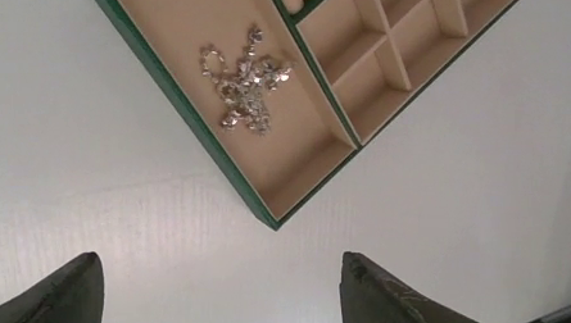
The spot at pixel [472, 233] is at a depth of 45 cm.
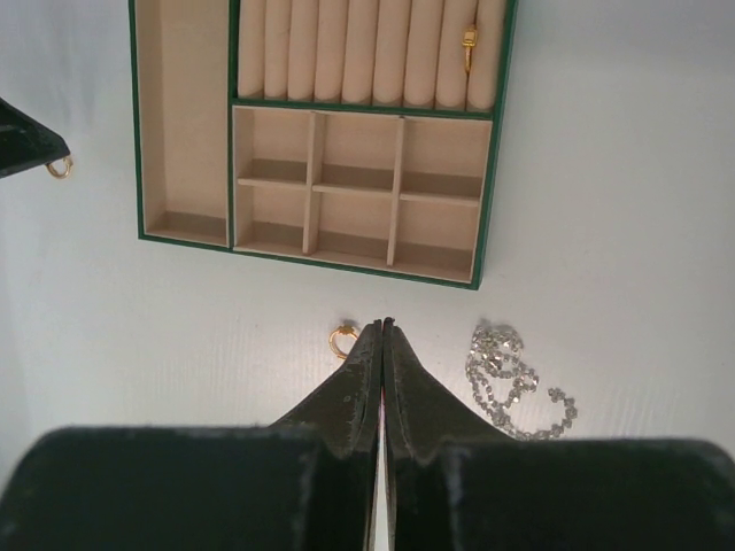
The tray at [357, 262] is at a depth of 28 cm.
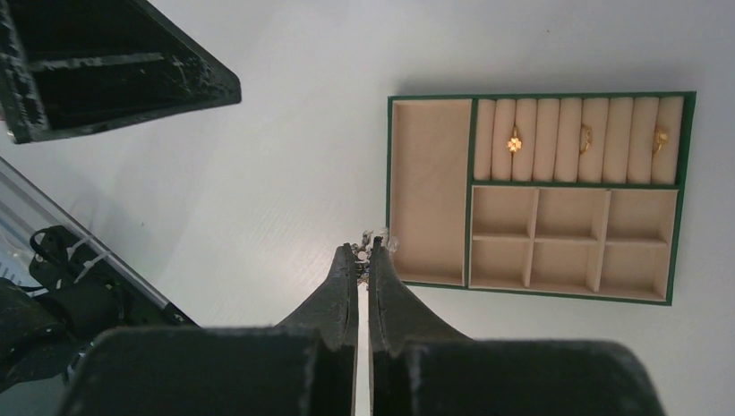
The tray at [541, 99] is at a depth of 29 cm.
